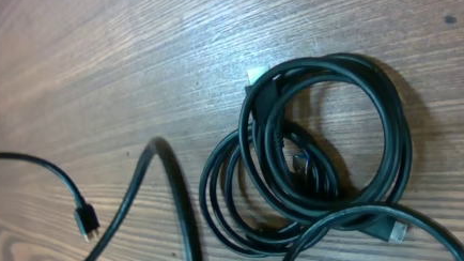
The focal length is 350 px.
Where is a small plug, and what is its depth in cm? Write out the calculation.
Position in the image: (86, 216)
Edge pixels: (82, 206), (93, 238)
Span in the image = sqrt((93 - 82)^2 + (238 - 206)^2) = 34 px
Actual span ≈ 2.7 cm
Depth = focal length * actual span / span in the image = 350 * 2.7 / 34 = 27.8 cm
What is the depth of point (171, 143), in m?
0.303
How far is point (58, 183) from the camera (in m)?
0.451
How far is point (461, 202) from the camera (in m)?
0.176
